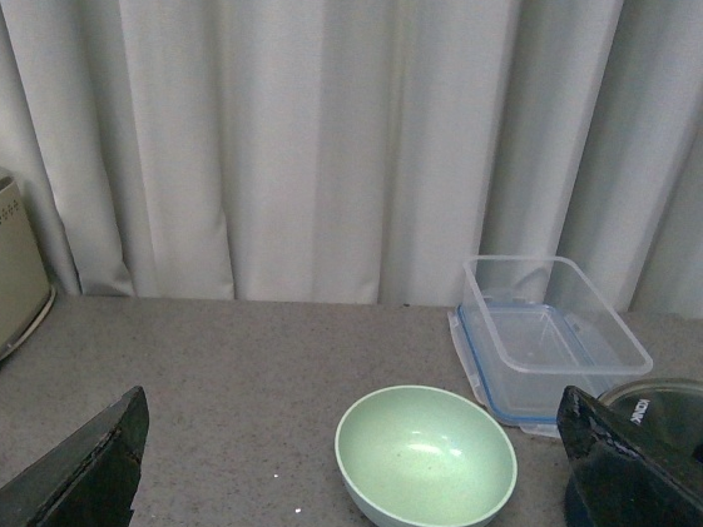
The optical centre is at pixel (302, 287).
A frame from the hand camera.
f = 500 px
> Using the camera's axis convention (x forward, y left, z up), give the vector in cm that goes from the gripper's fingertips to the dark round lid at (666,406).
[29.0, -27.9, -7.2]
